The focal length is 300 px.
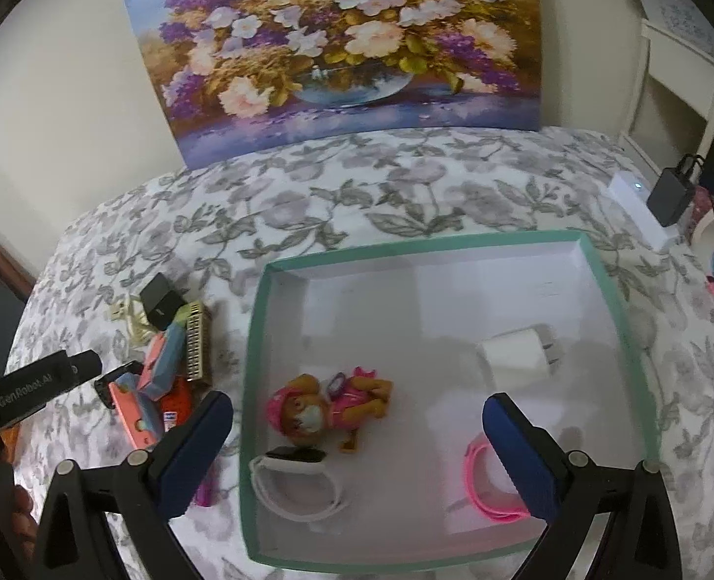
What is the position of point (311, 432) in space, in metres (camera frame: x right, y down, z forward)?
(-0.029, 0.089, 0.173)

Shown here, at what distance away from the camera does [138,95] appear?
35.9 centimetres

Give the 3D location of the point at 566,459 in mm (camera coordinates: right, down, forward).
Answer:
(59, 46, 59)

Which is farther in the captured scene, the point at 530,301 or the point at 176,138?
the point at 176,138

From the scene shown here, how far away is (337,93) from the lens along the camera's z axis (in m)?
0.367

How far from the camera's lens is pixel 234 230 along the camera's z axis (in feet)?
1.082

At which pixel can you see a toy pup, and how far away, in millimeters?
[330,411], 178 millimeters

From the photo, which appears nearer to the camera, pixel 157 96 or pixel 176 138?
pixel 157 96

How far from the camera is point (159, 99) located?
34.6 centimetres

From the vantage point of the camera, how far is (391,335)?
228 millimetres

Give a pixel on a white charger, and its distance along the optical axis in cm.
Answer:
(517, 352), 17.6 cm

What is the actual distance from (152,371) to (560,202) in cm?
44.2

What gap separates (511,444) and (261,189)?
38.2 centimetres

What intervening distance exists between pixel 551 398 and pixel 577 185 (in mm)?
282

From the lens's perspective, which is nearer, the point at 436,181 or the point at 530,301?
the point at 530,301

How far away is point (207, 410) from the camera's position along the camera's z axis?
0.283 ft

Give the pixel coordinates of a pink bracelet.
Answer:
(487, 480)

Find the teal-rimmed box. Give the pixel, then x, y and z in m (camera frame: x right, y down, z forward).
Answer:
(448, 243), at (0.076, -0.039, 0.240)

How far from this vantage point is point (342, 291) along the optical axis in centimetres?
25.6

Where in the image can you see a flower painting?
(340, 43)

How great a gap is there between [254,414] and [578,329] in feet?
0.867

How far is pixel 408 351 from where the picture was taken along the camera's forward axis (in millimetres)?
219

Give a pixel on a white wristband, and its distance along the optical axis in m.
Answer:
(296, 485), 0.176 m
